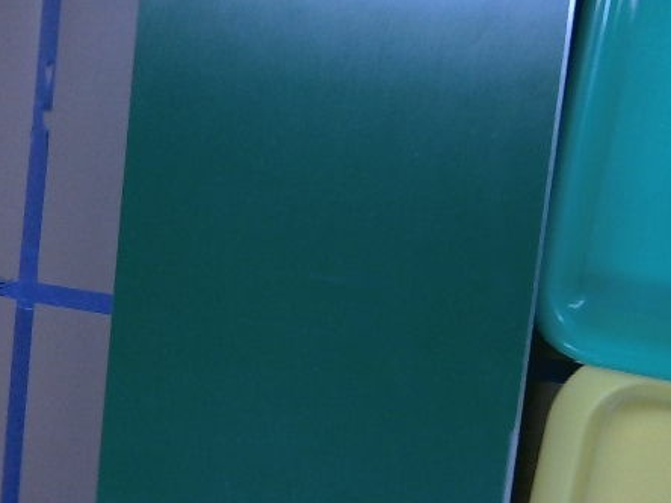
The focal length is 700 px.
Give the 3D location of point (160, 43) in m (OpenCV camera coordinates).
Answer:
(-0.061, -0.073, 0.255)

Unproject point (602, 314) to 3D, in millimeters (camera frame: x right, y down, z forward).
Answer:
(104, 25, 267)

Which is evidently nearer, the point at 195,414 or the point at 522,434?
the point at 195,414

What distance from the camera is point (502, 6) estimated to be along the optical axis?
0.226 m

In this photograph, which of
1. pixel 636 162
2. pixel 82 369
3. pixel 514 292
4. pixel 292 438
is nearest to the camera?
pixel 514 292

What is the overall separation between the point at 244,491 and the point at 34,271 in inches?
6.80

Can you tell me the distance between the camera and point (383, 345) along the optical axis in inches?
9.35

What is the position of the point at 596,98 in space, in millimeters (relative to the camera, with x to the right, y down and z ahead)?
(98, -57, 260)

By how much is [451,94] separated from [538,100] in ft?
0.093

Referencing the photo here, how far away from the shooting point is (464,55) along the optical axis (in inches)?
9.02

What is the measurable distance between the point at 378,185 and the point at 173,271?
0.080m

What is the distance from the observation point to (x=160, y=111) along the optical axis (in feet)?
0.838

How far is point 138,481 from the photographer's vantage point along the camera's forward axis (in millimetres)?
261

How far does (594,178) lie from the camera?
0.893ft

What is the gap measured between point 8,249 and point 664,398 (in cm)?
31.1

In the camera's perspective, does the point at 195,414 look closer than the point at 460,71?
No

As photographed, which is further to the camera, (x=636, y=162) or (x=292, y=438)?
(x=636, y=162)

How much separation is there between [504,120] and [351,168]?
0.174ft

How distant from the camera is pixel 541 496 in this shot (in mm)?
262

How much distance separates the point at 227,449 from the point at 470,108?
0.146 metres

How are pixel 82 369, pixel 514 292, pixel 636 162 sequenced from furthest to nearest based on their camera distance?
pixel 82 369 > pixel 636 162 > pixel 514 292

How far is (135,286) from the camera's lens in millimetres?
259

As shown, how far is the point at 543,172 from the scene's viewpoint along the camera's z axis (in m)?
0.223
